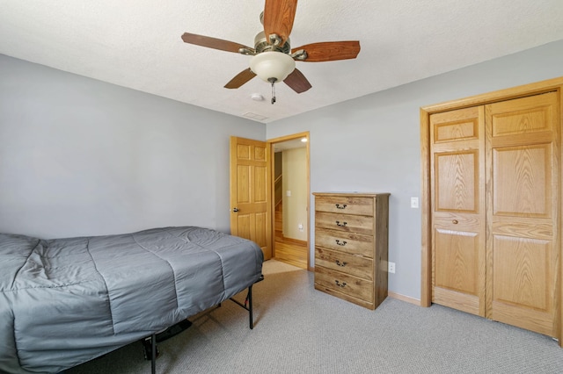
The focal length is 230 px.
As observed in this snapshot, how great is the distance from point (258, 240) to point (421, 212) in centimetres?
237

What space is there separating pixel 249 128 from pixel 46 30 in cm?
242

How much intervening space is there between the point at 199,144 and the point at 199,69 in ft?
3.92

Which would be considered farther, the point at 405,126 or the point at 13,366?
the point at 405,126

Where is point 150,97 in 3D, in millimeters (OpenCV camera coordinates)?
(-1587, -1085, 2744)

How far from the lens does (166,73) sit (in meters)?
2.25

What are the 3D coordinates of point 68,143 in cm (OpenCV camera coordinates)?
(-211, -43, 223)

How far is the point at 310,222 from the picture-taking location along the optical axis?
3.37 metres

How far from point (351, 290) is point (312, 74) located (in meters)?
2.32

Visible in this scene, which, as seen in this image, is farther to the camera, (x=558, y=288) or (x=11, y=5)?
(x=558, y=288)

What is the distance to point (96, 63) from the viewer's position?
2082mm

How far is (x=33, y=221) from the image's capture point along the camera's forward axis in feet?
6.82

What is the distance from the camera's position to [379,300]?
95.4 inches

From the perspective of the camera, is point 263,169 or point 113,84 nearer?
point 113,84

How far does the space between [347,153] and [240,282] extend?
2066 millimetres

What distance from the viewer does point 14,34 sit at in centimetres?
170

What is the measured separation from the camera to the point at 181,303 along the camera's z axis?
149 centimetres

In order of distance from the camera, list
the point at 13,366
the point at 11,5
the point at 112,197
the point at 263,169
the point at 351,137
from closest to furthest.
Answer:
1. the point at 13,366
2. the point at 11,5
3. the point at 112,197
4. the point at 351,137
5. the point at 263,169

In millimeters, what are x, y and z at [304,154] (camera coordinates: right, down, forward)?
(511, -704, 4953)

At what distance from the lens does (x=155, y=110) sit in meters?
2.78

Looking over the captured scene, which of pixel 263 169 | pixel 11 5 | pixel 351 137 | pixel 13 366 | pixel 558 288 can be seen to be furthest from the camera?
pixel 263 169

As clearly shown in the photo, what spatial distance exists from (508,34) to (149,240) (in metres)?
3.44

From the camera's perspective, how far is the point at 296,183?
5148 mm
